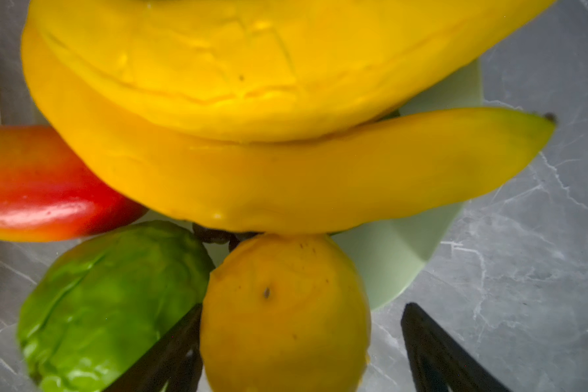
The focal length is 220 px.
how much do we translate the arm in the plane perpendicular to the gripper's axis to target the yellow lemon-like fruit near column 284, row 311 left by 0.8 cm, up by 2.3 cm
